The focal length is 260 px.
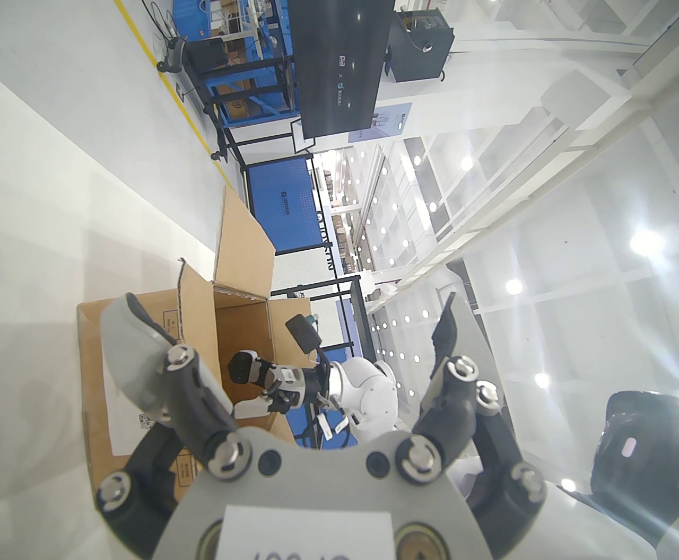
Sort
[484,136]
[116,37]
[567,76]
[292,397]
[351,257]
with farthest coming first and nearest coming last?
1. [351,257]
2. [484,136]
3. [567,76]
4. [116,37]
5. [292,397]

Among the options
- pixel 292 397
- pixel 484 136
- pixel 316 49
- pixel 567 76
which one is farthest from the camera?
pixel 484 136

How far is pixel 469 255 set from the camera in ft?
17.661

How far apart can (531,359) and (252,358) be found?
17.567 ft

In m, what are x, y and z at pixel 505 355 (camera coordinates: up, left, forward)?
(-1.262, -3.246, 4.429)

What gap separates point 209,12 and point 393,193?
4482mm

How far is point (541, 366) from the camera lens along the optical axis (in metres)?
4.081

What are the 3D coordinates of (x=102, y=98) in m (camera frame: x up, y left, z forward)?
(0.939, 1.124, 1.176)

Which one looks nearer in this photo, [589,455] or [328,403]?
[328,403]

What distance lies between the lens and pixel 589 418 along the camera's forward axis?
367.0cm

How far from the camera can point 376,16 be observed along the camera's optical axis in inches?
70.47

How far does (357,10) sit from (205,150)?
5.801 feet

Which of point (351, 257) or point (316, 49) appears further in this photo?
point (351, 257)

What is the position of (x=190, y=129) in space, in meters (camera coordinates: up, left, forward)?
(1.404, 1.209, 2.226)

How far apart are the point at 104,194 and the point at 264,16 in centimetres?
305.2

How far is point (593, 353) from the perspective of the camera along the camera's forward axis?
142.97 inches

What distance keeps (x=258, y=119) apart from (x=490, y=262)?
15.331 feet

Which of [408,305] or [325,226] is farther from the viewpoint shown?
[408,305]

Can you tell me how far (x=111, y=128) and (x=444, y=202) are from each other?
5405 mm

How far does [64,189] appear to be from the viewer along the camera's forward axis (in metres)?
0.280

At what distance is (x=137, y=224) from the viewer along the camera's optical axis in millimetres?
404

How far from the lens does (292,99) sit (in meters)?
2.586

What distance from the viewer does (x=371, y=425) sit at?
43.6 centimetres
